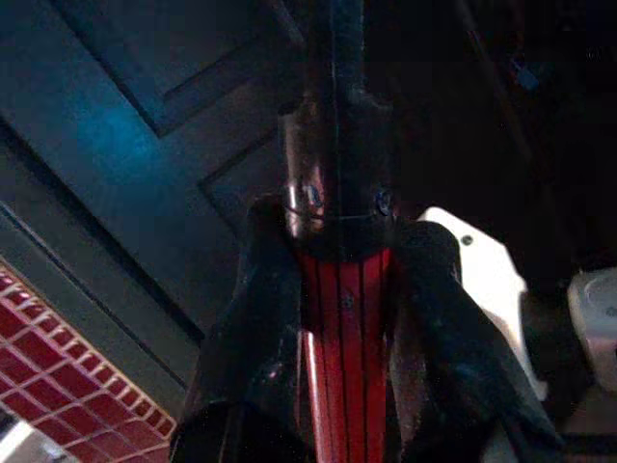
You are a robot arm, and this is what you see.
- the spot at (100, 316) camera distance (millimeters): 442
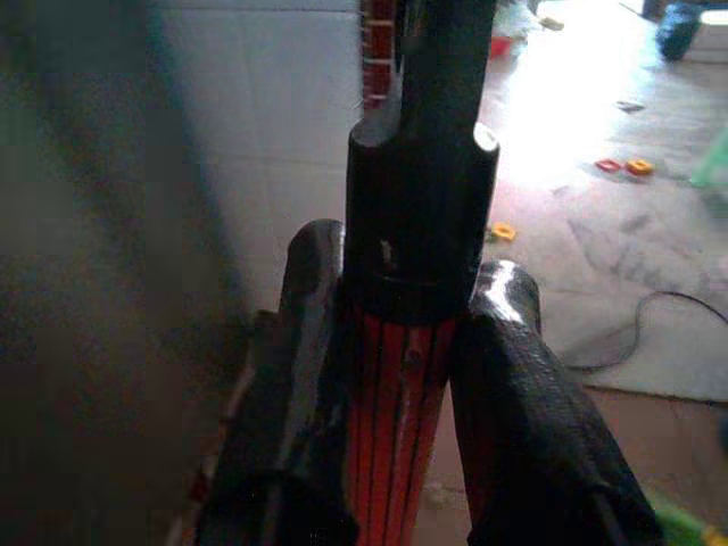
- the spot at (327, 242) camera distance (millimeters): 90
